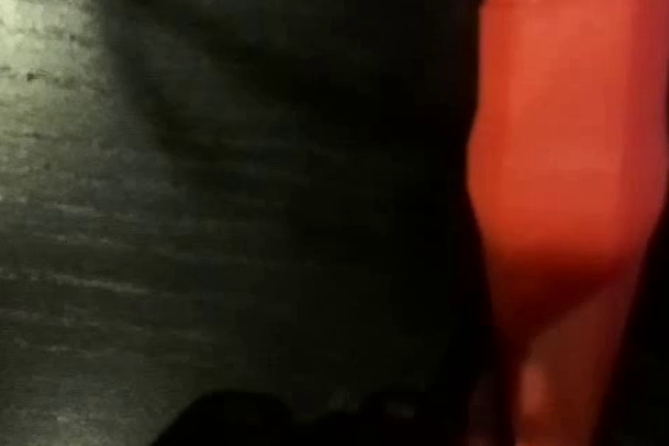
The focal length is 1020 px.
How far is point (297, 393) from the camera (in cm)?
19.8
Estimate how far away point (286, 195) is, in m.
0.182
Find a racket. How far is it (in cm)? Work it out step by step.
Pixel: (578, 60)
Endpoints: (476, 102), (668, 111)
Size in pixels = √((668 - 476)² + (111 - 102)²) = 192 px
Physical size ≈ 2.7 cm
Depth = focal length × physical size / size in pixels = 1020 × 2.7 / 192 = 14.3 cm
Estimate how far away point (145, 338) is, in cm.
19.5
